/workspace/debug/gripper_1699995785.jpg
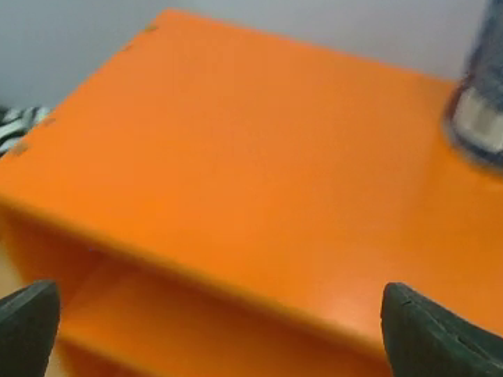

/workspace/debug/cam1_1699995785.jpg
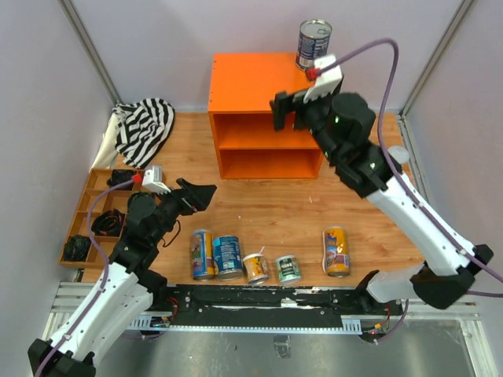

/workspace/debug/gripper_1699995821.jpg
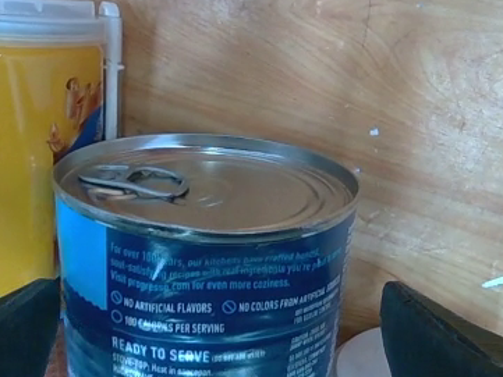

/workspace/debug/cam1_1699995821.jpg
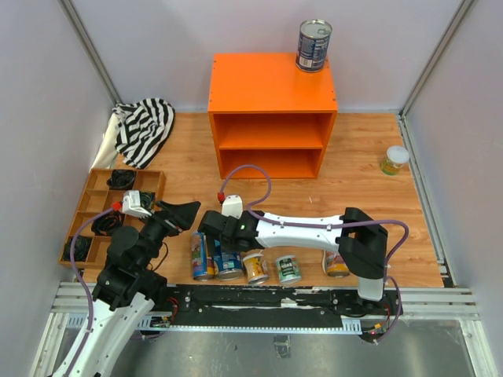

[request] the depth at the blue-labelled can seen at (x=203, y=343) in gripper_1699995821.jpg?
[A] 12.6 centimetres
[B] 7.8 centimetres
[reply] A
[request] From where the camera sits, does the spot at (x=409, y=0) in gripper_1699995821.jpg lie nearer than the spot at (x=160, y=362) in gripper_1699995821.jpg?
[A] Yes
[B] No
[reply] B
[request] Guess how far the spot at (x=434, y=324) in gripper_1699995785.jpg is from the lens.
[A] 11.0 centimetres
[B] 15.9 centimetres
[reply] A
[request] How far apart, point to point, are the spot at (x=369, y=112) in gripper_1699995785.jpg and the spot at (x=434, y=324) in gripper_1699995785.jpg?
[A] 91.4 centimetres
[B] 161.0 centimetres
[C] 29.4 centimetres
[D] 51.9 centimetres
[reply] C
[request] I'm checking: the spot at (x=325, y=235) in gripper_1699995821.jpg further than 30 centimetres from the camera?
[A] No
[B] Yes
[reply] A
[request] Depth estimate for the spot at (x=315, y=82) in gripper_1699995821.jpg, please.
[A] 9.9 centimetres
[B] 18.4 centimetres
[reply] B
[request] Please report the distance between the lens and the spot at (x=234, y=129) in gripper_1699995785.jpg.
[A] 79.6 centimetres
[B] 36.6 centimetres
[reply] B
